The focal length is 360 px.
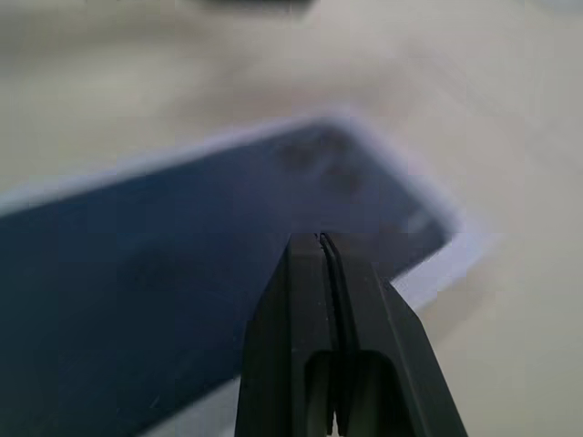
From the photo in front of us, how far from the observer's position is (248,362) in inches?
2.46

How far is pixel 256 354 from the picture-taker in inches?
2.43

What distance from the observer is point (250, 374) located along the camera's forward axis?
60 mm

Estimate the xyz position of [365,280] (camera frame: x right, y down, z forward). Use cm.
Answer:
(1.5, 1.2, 6.8)

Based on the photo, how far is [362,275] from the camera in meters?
0.069

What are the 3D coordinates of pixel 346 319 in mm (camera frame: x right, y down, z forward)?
(10, 17, 62)

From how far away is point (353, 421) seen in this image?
6.2 cm

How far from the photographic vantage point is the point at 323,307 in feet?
0.211

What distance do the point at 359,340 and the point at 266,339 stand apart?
1.6 cm

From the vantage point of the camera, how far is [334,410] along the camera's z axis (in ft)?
0.204

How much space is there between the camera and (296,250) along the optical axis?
0.079 meters

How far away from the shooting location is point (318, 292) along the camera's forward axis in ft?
0.219

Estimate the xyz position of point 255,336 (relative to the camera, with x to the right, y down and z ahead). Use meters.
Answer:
(-0.006, 0.022, 0.065)
